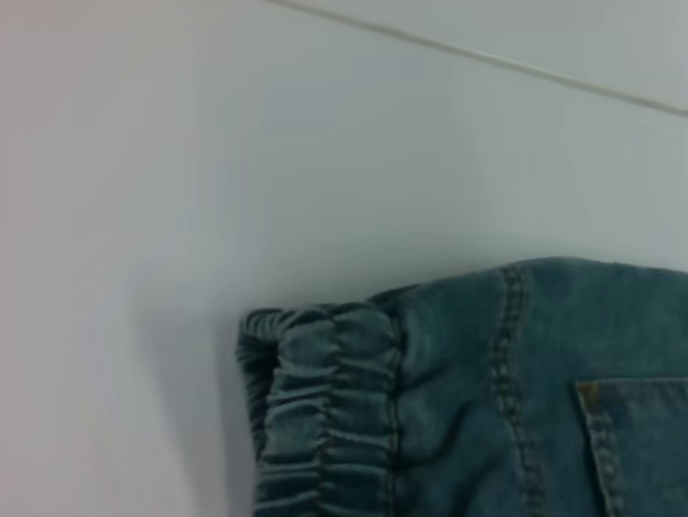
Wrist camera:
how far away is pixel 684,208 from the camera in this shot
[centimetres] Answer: 43.5cm.
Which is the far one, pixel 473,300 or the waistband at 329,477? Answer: Pixel 473,300.
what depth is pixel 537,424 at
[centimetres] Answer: 32.8cm.
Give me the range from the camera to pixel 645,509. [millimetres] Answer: 336mm.
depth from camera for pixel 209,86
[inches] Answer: 13.1in.
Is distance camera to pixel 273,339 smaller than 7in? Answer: No.
